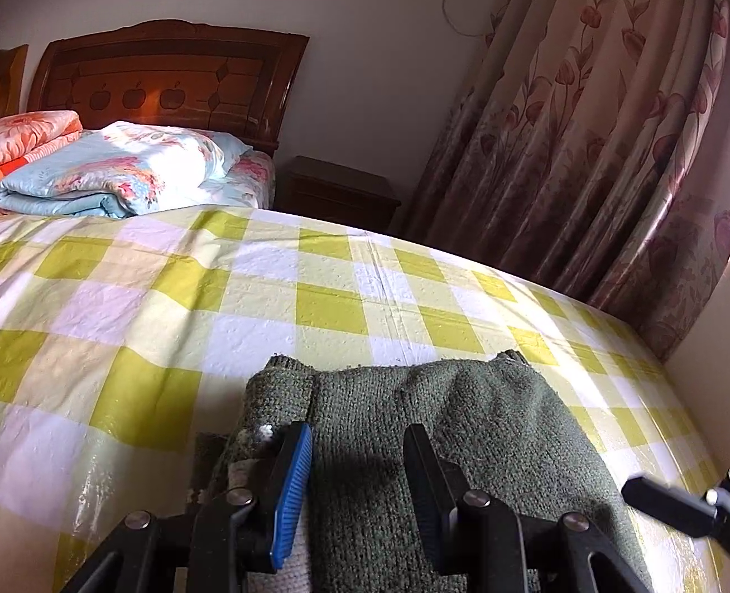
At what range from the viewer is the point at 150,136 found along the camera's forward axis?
0.792 m

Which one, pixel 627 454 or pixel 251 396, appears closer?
pixel 251 396

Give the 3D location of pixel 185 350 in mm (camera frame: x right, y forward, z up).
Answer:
(-112, 191, -31)

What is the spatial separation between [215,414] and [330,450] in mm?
86

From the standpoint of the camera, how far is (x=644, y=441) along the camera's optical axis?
27.5cm

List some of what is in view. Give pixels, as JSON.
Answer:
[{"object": "pale wall", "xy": [364, 36]}]

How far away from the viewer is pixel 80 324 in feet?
0.530

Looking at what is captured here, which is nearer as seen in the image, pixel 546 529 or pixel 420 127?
pixel 546 529

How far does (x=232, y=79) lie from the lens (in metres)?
1.244

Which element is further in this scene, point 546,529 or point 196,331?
point 196,331

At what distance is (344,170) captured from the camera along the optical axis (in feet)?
5.272

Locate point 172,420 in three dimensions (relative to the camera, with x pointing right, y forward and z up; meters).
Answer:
(-0.101, 0.151, -0.062)

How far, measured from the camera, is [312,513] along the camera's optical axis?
0.305ft

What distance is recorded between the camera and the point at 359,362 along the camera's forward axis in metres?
0.236

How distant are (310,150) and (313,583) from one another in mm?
1745

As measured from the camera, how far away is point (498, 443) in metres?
0.134

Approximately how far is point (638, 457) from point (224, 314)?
42.2 cm

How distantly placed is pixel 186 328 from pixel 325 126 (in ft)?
5.177
